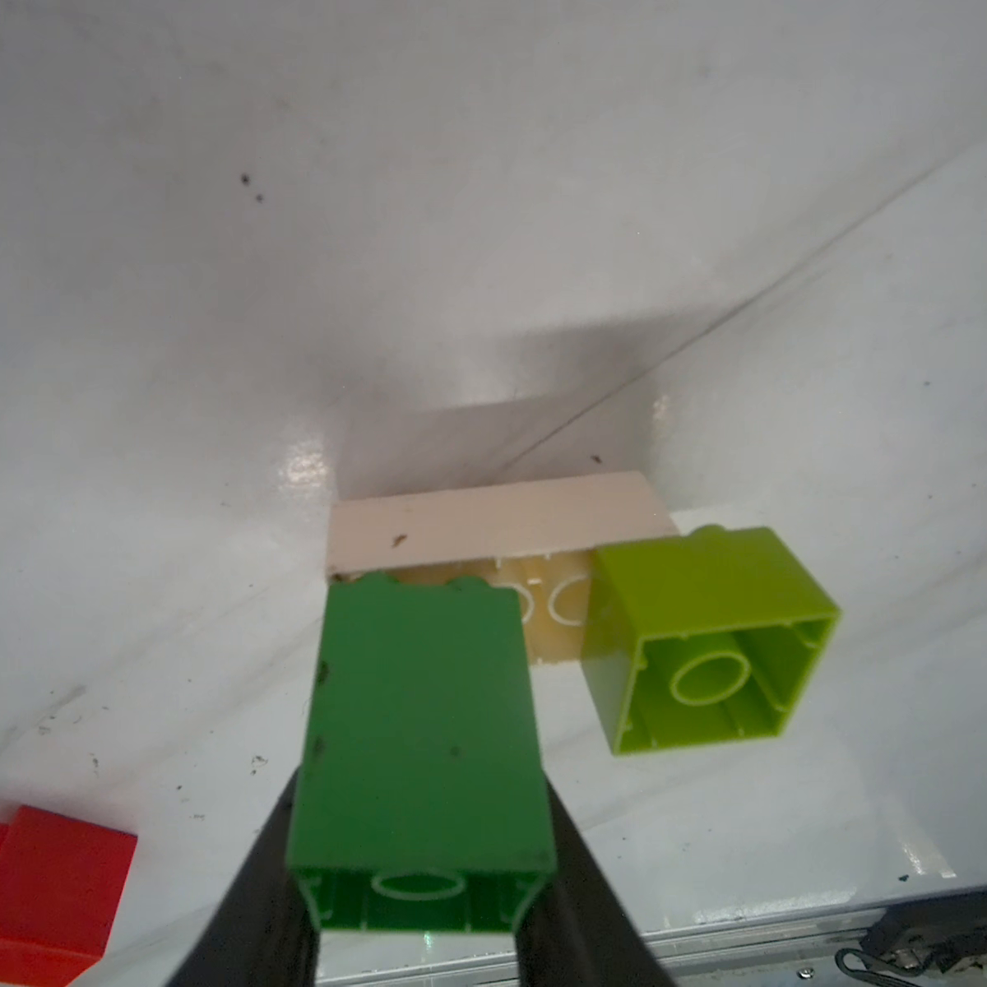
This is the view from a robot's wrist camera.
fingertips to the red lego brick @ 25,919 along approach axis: 2.6 centimetres
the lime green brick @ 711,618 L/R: right
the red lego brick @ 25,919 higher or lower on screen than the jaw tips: lower
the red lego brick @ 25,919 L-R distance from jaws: 11.3 centimetres left
